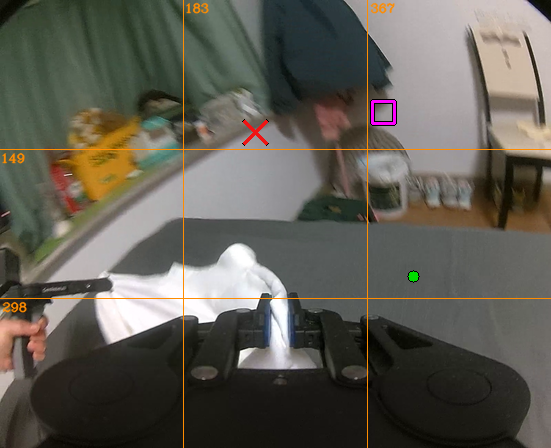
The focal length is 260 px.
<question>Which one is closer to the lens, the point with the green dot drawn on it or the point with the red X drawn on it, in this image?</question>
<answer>point with the green dot drawn on it</answer>
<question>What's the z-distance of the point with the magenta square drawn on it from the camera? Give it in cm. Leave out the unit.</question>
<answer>121.1</answer>
